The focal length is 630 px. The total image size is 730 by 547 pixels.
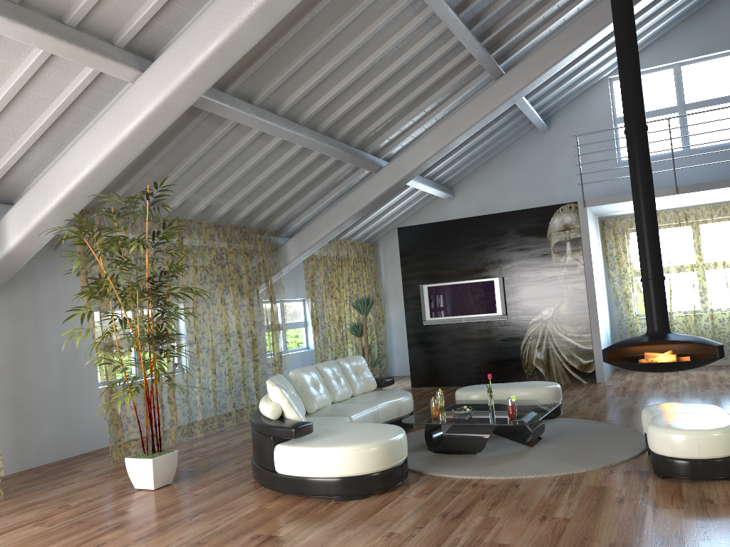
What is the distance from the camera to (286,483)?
4.54 meters

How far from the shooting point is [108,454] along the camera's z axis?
6733 millimetres

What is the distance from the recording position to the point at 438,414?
18.1ft

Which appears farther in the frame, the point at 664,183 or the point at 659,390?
the point at 664,183

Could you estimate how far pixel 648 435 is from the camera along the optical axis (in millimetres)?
4370

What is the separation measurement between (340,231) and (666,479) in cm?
590

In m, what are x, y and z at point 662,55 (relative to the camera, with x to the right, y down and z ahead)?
(4.78, -3.50, 10.16)

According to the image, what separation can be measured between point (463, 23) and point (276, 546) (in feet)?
17.6

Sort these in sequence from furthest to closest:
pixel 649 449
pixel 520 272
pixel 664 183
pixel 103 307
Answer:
pixel 103 307 → pixel 664 183 → pixel 520 272 → pixel 649 449

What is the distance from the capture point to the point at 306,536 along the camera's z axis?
3722mm

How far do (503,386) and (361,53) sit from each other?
3.81m

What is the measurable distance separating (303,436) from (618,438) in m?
2.73

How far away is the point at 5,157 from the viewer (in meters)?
5.25

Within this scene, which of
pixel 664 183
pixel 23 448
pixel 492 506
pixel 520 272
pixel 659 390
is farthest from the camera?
pixel 664 183

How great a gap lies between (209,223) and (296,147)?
4.58 meters

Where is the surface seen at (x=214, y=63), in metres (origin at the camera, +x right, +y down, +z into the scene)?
(-1.11, -1.54, 4.64)

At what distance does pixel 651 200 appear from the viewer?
6721mm

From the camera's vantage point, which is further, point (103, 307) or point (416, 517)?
point (103, 307)

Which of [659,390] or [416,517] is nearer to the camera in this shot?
[416,517]

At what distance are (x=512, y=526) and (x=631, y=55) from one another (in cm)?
537

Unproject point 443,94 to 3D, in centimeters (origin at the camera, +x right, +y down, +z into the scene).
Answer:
(100, -231, 813)

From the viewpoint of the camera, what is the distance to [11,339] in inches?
248

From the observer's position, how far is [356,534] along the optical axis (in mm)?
3685
